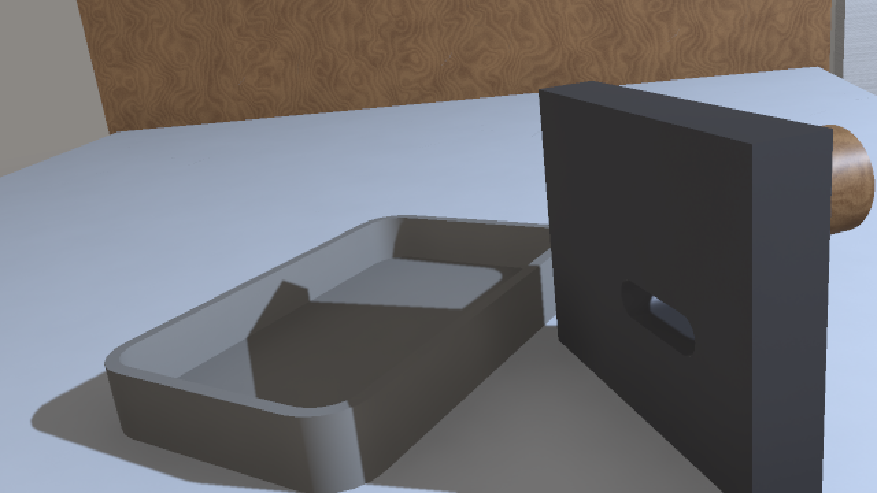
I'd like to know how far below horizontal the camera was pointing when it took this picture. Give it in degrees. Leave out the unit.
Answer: 18
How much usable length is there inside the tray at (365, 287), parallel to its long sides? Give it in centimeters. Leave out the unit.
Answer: 17.6
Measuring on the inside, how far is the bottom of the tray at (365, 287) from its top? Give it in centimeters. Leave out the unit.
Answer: 2.2
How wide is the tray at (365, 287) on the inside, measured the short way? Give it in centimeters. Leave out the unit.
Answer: 10.8
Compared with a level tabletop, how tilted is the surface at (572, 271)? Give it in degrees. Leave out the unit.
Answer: 90
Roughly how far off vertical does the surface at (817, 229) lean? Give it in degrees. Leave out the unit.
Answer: 0
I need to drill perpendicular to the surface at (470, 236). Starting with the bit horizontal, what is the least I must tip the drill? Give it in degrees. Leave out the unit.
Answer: 0
